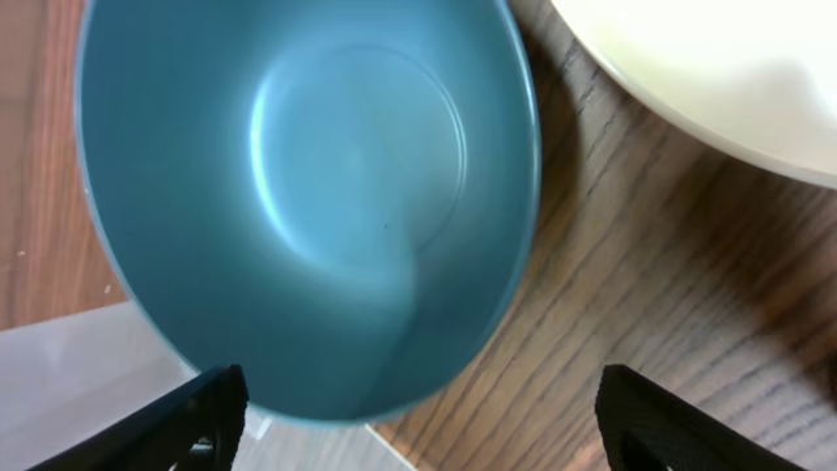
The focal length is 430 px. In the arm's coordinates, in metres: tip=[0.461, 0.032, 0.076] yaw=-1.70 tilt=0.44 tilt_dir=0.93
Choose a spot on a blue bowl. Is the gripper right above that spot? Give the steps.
Blue bowl: at (327, 196)
Where the gripper would land: (465, 318)
Offset right in the image ≈ -0.077 m
Offset up in the image ≈ 0.028 m
Image right, in the arm's axes = (cos(yaw), sin(yaw)) = (cos(-1.70), sin(-1.70)) = (-0.129, -0.992)
Image up, in the arm's axes = (-sin(yaw), cos(yaw)) = (0.992, -0.129)
Move = offset right × image right + offset up × image up = -0.077 × (-0.129, -0.992) + 0.028 × (0.992, -0.129) = (0.038, 0.073) m
New position = tip + move = (0.461, 0.032) + (0.038, 0.073) = (0.499, 0.105) m
Length of the move = √(0.038² + 0.073²) = 0.082 m
Lined up (within 0.02 m)? 0.082 ≥ 0.02, so no
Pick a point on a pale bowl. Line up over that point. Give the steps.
Pale bowl: at (706, 79)
Where the gripper would land: (465, 318)
Offset right in the image ≈ 0.062 m
Offset up in the image ≈ 0.073 m
Image right, in the arm's axes = (cos(yaw), sin(yaw)) = (cos(-1.70), sin(-1.70)) = (-0.129, -0.992)
Image up, in the arm's axes = (-sin(yaw), cos(yaw)) = (0.992, -0.129)
Move = offset right × image right + offset up × image up = 0.062 × (-0.129, -0.992) + 0.073 × (0.992, -0.129) = (0.064, -0.071) m
New position = tip + move = (0.461, 0.032) + (0.064, -0.071) = (0.525, -0.039) m
Length of the move = √(0.064² + (-0.071)²) = 0.096 m
Lined up already (within 0.02 m)? 0.096 ≥ 0.02, so no
